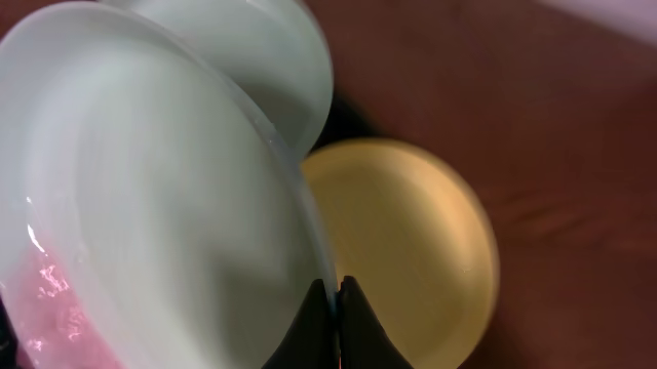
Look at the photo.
closest to cam between the point at (370, 330) and the point at (107, 260)?
A) the point at (370, 330)
B) the point at (107, 260)
Answer:
A
closest to cam between the point at (646, 227) and the point at (356, 110)?
A) the point at (646, 227)
B) the point at (356, 110)
Answer:
B
How far is the point at (569, 274) from where the picture was taken?
A) 133.4 centimeters
B) 67.8 centimeters
C) 262.6 centimeters
D) 34.4 centimeters
Answer:
D
